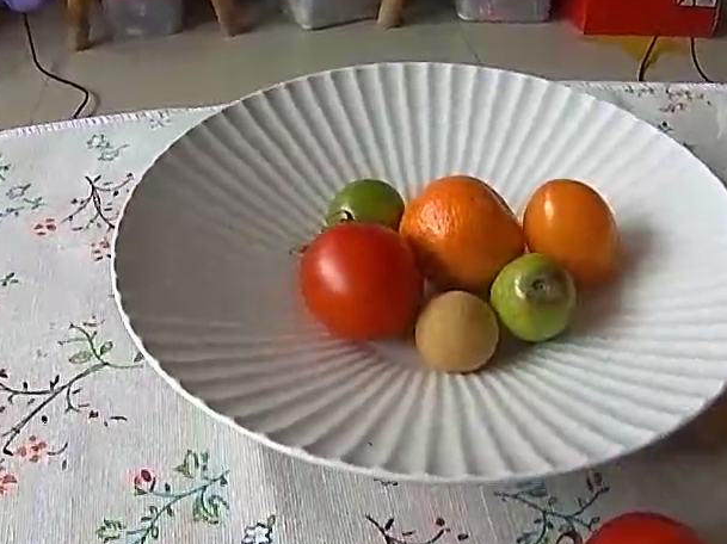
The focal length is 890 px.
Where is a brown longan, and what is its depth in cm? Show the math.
Location: (456, 331)
Edge pixels: (416, 332), (500, 332)
Apparent size = 500 - 416 = 84 px
True size ≈ 2.6 cm
Distance = focal length · true size / apparent size = 890 · 2.6 / 84 = 27.5 cm
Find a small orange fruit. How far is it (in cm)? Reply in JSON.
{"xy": [572, 232], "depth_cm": 27.0}
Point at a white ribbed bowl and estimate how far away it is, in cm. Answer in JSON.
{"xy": [217, 331], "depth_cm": 26.3}
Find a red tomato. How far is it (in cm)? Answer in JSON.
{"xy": [361, 279], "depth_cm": 26.7}
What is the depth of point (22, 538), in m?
0.249
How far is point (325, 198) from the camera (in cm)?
32.3
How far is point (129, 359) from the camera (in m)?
0.298
